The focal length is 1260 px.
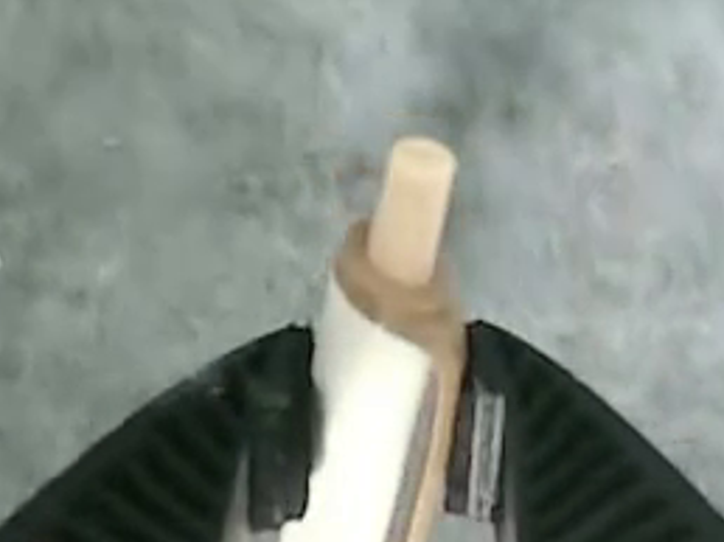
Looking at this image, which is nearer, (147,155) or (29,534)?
(29,534)

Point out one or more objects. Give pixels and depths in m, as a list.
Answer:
- wooden pencil (391, 265): 0.123 m

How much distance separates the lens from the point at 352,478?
129 mm

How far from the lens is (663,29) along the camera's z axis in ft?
0.51

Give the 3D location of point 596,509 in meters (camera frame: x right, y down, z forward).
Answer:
(0.020, 0.020, 0.106)

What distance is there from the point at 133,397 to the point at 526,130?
0.237ft

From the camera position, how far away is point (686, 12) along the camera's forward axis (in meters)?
0.15

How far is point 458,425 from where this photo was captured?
13.1 cm

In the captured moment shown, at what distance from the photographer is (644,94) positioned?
162 mm

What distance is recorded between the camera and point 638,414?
0.20 m

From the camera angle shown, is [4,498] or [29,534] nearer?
[29,534]

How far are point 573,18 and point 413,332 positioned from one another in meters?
0.05

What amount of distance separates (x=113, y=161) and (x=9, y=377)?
0.04 meters

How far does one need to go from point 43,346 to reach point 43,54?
4.9 centimetres

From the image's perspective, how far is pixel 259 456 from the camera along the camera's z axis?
0.390ft

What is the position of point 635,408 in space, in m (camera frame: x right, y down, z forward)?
(0.043, 0.022, 0.198)

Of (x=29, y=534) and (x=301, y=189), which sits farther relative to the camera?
(x=301, y=189)

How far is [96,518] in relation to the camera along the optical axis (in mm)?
105
